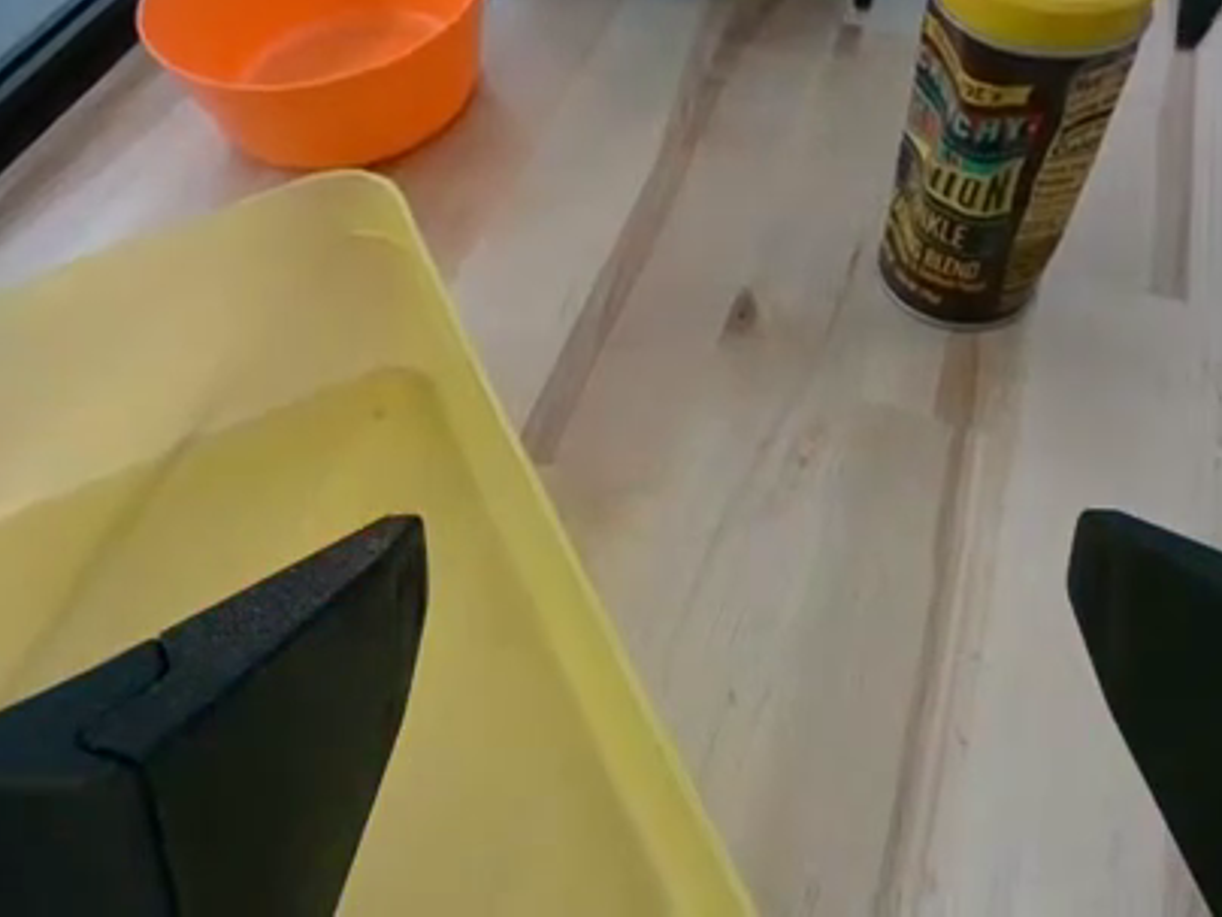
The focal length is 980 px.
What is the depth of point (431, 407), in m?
0.28
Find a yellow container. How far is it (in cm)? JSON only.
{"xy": [4, 479], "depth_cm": 26.2}
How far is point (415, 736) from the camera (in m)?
0.23
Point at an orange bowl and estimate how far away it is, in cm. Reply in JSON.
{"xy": [307, 13], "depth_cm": 38.5}
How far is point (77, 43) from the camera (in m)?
0.37
